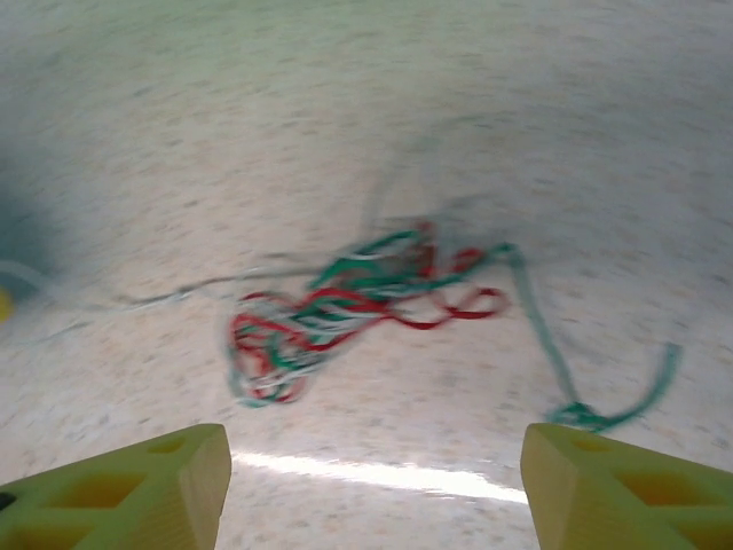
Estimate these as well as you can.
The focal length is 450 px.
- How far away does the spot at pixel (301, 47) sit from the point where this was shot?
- 22.8 centimetres
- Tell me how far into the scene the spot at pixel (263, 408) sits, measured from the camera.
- 23.2 centimetres
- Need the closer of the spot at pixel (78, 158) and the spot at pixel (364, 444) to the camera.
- The spot at pixel (364, 444)
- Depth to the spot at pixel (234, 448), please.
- 23.7 centimetres
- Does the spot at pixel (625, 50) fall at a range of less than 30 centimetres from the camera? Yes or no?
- Yes
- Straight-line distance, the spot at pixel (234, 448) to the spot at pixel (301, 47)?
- 21.2 centimetres
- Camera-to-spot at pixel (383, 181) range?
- 21.7 centimetres
